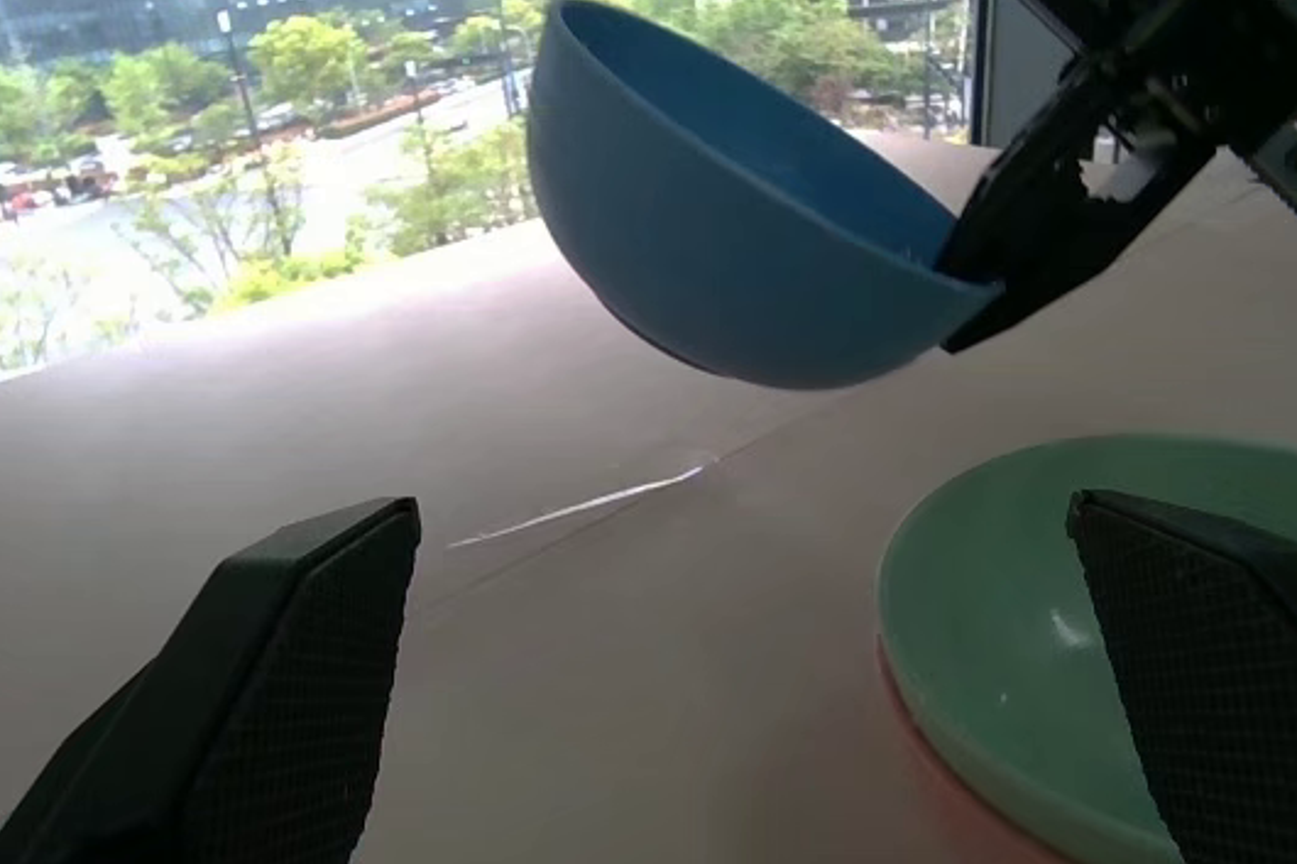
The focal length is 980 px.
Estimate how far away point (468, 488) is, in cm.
40.5
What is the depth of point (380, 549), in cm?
9.0
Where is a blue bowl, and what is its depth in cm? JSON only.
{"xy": [725, 219], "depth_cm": 21.6}
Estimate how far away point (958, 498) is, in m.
0.243
